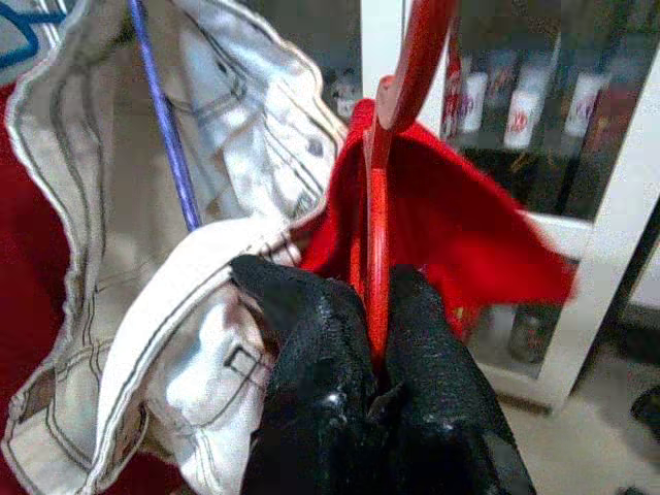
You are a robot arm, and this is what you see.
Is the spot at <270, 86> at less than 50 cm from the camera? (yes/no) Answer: Yes
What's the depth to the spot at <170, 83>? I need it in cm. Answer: 22.6 cm
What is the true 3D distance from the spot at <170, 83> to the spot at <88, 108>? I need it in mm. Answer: 48 mm
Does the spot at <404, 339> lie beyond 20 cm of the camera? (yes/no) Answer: No
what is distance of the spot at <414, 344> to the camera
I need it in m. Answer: 0.067 m
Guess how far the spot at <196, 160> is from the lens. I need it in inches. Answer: 10.0 in
